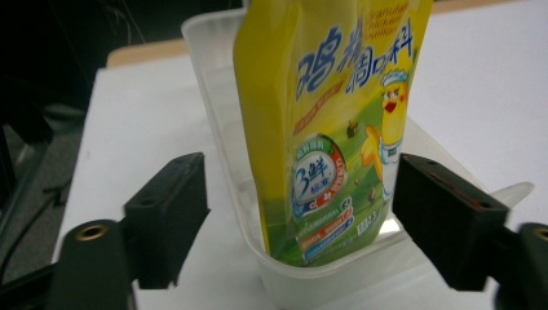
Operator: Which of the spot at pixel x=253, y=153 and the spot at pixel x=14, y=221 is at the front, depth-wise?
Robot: The spot at pixel x=253, y=153
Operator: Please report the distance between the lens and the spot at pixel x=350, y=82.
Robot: 5.2 in
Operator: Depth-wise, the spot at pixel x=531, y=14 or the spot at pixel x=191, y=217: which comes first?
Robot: The spot at pixel x=191, y=217
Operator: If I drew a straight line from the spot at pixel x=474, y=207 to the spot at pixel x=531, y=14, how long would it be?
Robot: 22.9 in
